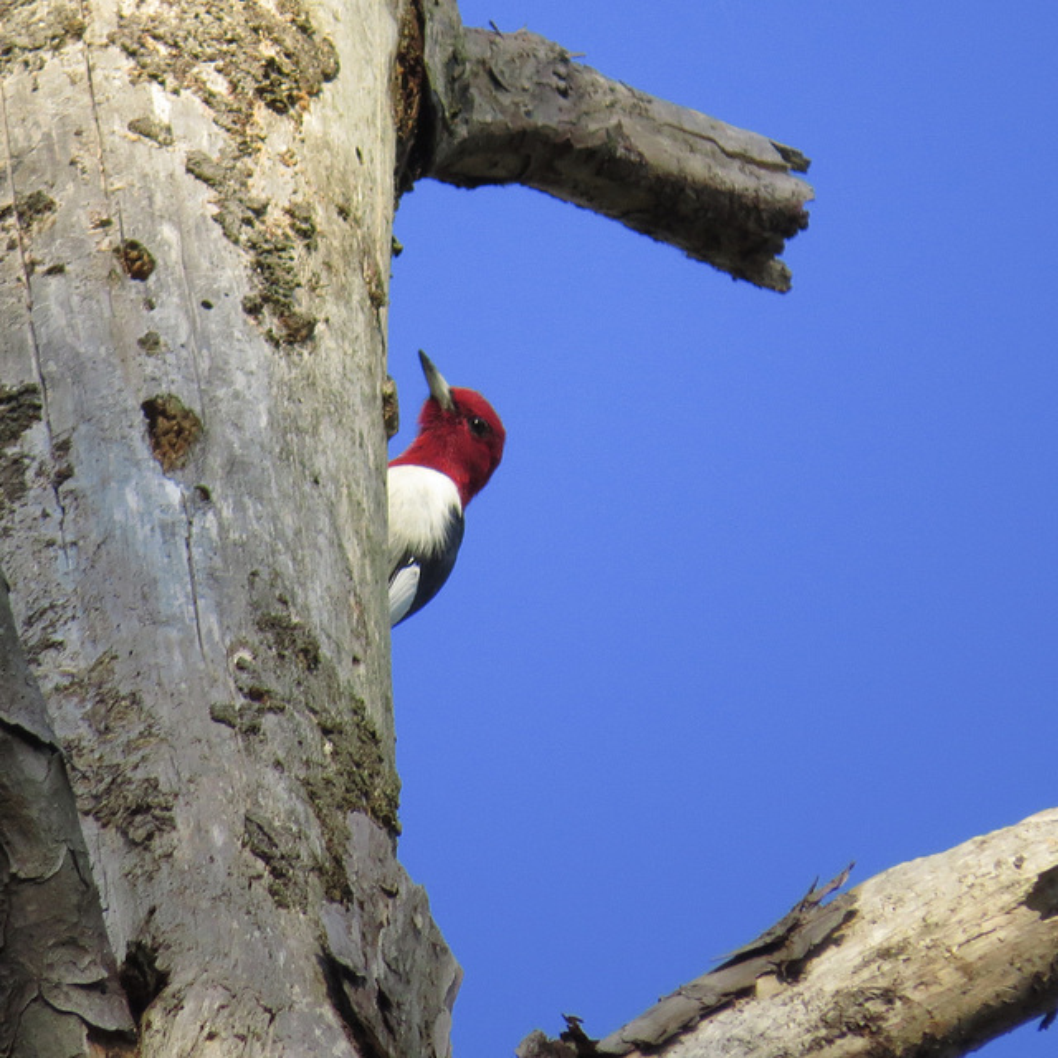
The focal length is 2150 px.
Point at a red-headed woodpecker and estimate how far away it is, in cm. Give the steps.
Pixel: (438, 490)
Endpoints: (399, 622), (465, 390)
Span in pixels = sqrt((465 - 399)^2 + (622 - 390)^2) = 241 px
True span: about 10.0 cm
Depth = focal length * true span / span in pixels = 2150 * 10.0 / 241 = 89.2 cm
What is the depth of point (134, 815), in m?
0.475
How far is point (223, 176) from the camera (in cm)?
55.3
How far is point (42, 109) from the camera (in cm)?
54.9
